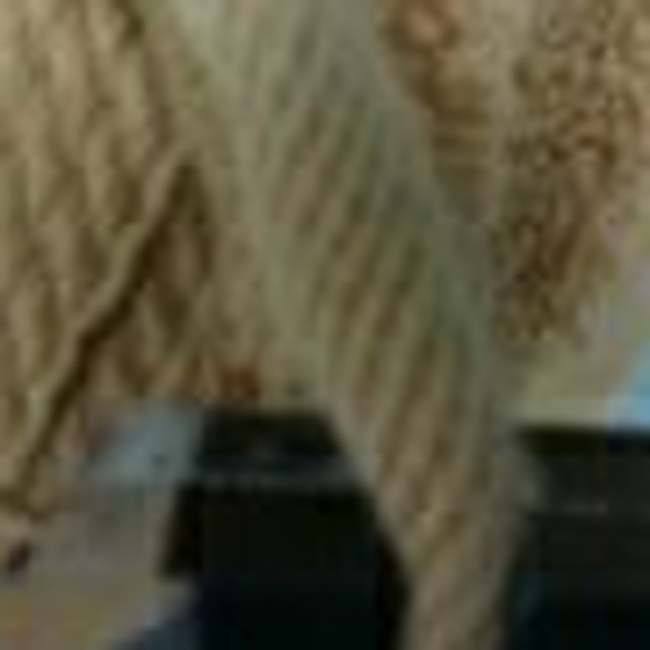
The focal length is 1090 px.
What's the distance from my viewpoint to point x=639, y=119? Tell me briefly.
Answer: Maybe 9.9 cm.
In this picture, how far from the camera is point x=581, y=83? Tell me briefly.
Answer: Around 9.7 cm.
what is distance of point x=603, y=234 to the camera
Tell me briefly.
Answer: Somewhere near 10.3 cm.
